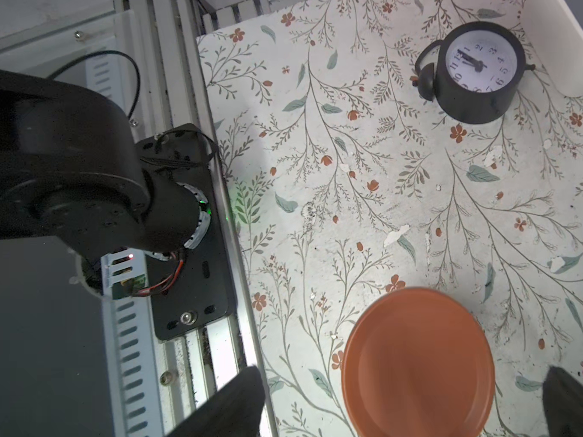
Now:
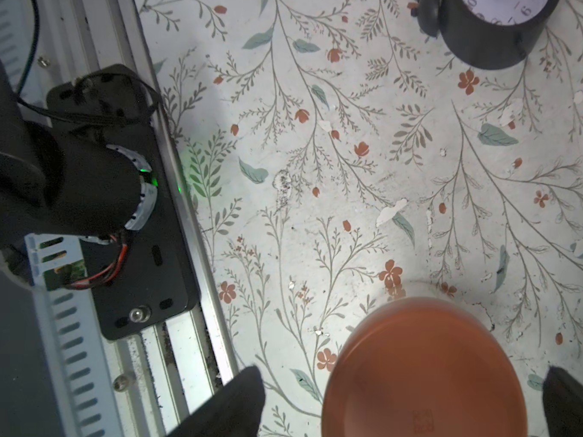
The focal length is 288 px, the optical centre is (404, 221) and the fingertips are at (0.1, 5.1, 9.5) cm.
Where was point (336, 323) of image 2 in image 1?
[349, 328]
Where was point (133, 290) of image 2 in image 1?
[184, 298]
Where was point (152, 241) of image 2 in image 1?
[203, 258]
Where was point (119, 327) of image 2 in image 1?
[170, 328]
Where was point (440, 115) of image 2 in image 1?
[435, 159]
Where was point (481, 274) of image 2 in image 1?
[472, 287]
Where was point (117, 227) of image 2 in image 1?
[178, 245]
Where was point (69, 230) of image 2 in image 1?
[146, 245]
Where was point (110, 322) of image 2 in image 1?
[163, 325]
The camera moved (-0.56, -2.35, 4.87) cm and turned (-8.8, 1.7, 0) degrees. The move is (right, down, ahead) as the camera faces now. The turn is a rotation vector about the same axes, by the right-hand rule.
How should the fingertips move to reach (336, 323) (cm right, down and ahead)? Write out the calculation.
In image 1: (349, 328)
Lens distortion: small
With the camera's turn undone = (349, 328) rotated by (8.8, -1.7, 0) degrees = (343, 280)
Shift in y = 280 - 323 = -43 px
Pixels from centre = 280 - 221 = 59 px
Depth = (focal length × move down - pixels from centre × move ahead) / shift = (288 × (-2.35) - 59 × 4.87) / (-43) = (-676.8 - 287.33) / (-43) = -964.13 / (-43) = 22.4 cm
Right of the camera ≈ -5.2 cm
Down from the camera ≈ 7.4 cm
From the fingertips = (right, down, depth) - fingertips = (-5.2, 7.4, 22.4) - (0.1, 5.1, 9.5) = (-5.3, 2.3, 12.9) cm
If I closed now, would that point be between the fingertips? no
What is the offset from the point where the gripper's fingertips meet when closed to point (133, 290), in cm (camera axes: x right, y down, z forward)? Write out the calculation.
In image 1: (184, 298)
Lens distortion: small
With the camera's turn undone = (184, 298) rotated by (8.8, -1.7, 0) degrees = (177, 253)
Shift in x = 177 - 133 = 44 px
Pixels from centre = 177 - 404 = -227 px
Depth = (focal length × move right - pixels from centre × move ahead) / shift = (288 × (-0.56) - (-227) × 4.87) / 44 = (-161.28 - (-1105.49)) / 44 = 944.21 / 44 = 21.5 cm
Right of the camera ≈ -20.3 cm
Down from the camera ≈ 4.8 cm
From the fingertips = (right, down, depth) - fingertips = (-20.3, 4.8, 21.5) - (0.1, 5.1, 9.5) = (-20.4, -0.3, 12.0) cm
If I closed now, would that point be between the fingertips? no
